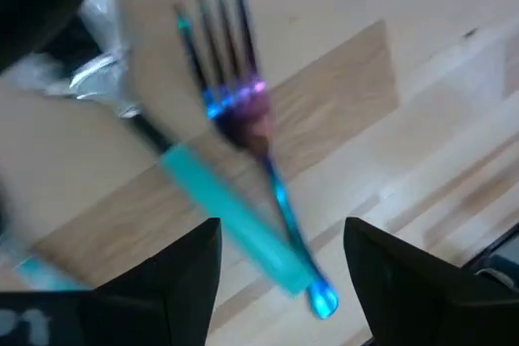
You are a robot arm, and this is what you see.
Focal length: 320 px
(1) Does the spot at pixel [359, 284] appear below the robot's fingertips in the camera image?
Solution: Yes.
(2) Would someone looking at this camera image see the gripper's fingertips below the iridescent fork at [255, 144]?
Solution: Yes.
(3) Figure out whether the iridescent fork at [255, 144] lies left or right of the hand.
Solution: Left.
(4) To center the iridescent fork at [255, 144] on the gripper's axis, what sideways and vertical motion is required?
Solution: Left by 1.1 cm and up by 2.0 cm.
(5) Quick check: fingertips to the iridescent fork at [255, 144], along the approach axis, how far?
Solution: Around 4.1 cm.
